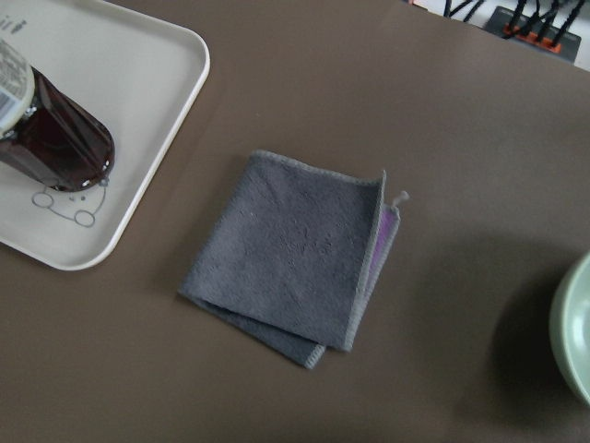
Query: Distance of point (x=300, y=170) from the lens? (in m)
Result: 0.338 meters
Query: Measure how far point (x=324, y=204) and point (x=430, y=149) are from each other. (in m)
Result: 0.098 meters
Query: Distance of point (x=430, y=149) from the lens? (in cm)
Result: 34.3 centimeters
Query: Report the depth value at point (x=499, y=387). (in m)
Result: 0.293 meters
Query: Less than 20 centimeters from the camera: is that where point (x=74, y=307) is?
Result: nope
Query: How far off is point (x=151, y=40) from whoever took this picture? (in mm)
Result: 386 millimeters
